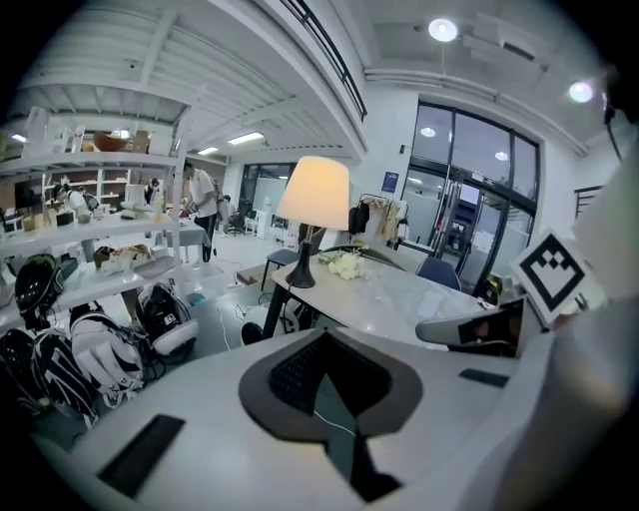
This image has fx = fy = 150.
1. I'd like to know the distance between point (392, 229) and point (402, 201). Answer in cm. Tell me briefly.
The vector from point (392, 229) to point (402, 201) has a length of 64 centimetres.
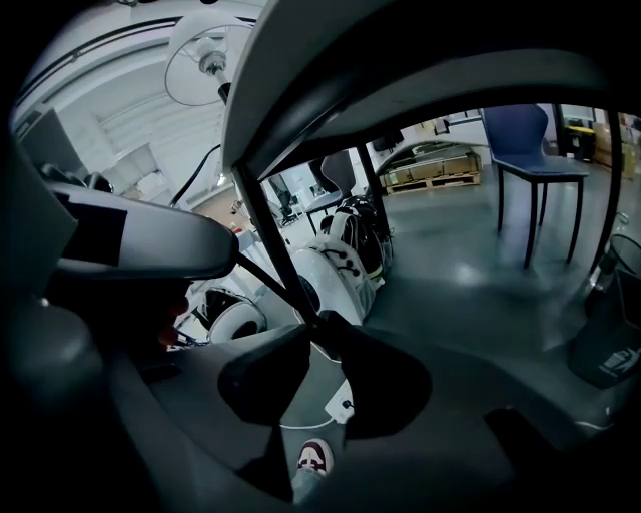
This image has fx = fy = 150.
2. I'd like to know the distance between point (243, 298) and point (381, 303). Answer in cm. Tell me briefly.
The vector from point (243, 298) to point (381, 303) has a length of 91 centimetres.
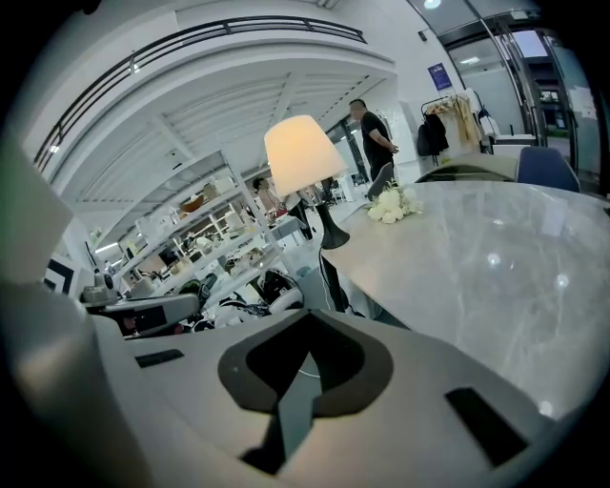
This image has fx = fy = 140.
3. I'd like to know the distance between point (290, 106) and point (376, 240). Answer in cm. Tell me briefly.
The vector from point (290, 106) to point (376, 240) has a length of 357 centimetres.
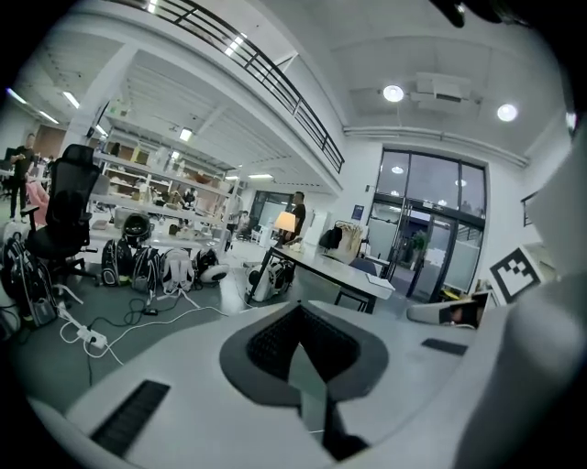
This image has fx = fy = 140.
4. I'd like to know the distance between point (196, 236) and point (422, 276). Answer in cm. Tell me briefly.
The vector from point (196, 236) to point (422, 276) has a length of 518 centimetres.
